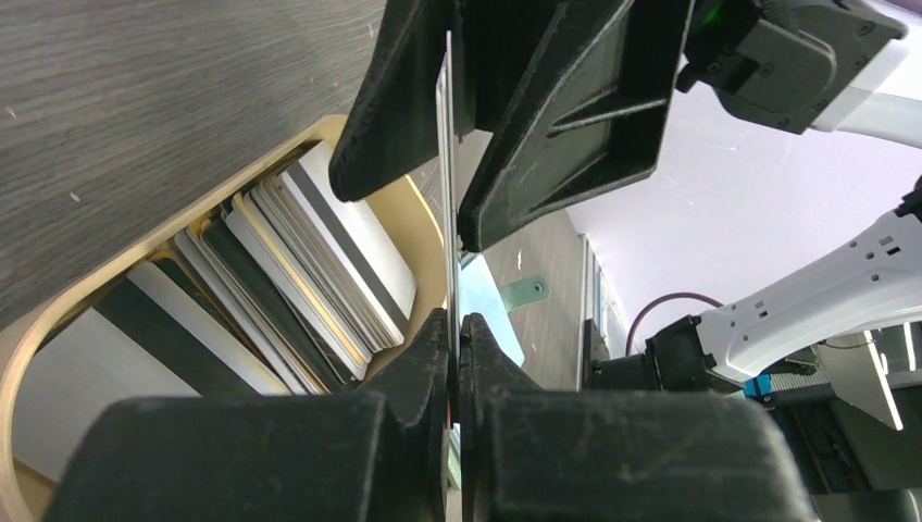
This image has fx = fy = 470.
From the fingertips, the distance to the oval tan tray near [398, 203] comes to 10.4 cm.
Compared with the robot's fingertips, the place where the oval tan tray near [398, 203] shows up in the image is higher.
